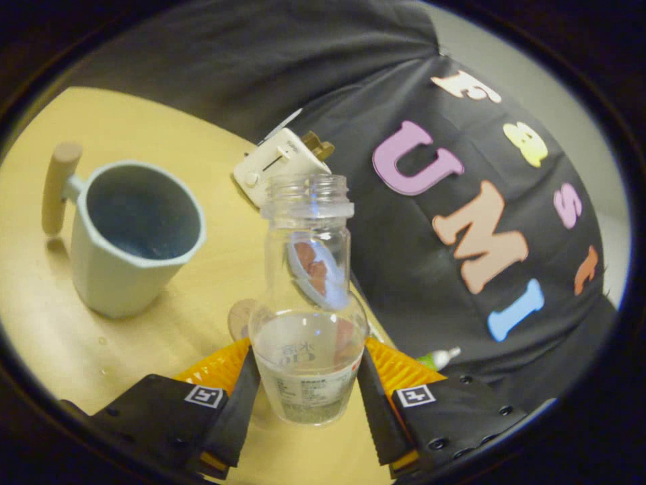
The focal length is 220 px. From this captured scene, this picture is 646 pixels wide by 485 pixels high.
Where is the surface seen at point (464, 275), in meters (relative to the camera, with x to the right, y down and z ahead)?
(0.464, 0.118, 0.607)

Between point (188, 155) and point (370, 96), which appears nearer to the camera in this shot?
point (188, 155)

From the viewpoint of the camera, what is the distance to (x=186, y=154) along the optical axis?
32.0 cm

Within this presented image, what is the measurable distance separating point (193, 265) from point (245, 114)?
76.2 centimetres

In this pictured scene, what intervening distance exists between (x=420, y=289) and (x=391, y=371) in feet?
2.108

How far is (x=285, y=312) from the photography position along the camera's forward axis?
0.093 m

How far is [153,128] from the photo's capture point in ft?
0.887

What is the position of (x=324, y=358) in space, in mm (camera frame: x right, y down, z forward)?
(1, 60, 86)

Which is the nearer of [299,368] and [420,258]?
[299,368]

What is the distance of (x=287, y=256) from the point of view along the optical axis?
0.091m

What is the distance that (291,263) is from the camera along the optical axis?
0.298 feet

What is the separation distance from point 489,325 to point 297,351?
0.801m

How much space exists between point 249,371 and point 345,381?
0.051 meters

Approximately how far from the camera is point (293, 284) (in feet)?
0.304

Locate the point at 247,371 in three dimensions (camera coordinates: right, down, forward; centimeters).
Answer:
(-3.8, 7.5, 8.9)

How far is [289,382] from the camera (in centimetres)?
8.5

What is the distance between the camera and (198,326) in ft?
0.544

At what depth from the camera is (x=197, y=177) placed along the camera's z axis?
31.0 cm

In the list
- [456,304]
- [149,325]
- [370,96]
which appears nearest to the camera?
[149,325]

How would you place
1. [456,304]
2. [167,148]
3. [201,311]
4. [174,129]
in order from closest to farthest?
[201,311] → [167,148] → [174,129] → [456,304]

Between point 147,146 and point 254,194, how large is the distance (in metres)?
0.227

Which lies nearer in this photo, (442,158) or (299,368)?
(299,368)

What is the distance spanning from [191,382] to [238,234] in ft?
0.846
